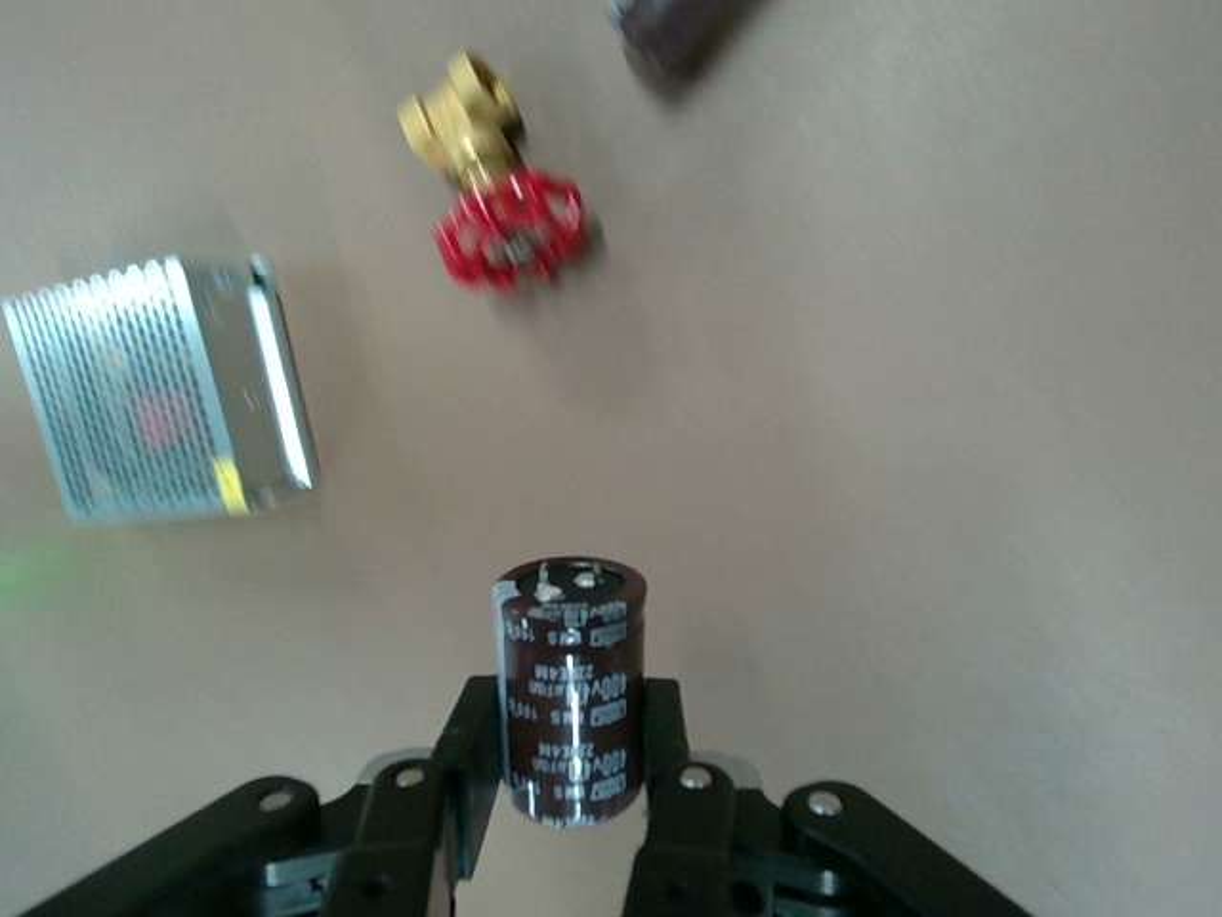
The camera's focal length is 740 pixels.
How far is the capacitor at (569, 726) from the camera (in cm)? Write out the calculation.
Actual size: about 5.3 cm
Opposite edges: (569, 556), (569, 826)
Size in the image = 826 - 556 = 270 px
Depth = focal length * actual size / size in the image = 740 * 5.3 / 270 = 14.5 cm
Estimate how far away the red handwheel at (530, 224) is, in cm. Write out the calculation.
Actual size: about 4.9 cm
Opposite edges: (439, 250), (583, 210)
Size in the image = sqrt((583 - 439)^2 + (250 - 210)^2) = 149 px
Depth = focal length * actual size / size in the image = 740 * 4.9 / 149 = 24.3 cm
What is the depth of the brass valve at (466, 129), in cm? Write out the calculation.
Actual size: about 3.9 cm
Opposite edges: (429, 164), (509, 90)
Size in the image = sqrt((509 - 429)^2 + (164 - 90)^2) = 109 px
Depth = focal length * actual size / size in the image = 740 * 3.9 / 109 = 26.5 cm
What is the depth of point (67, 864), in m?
0.47
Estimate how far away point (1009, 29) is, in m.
0.21
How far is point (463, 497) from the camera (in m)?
0.31
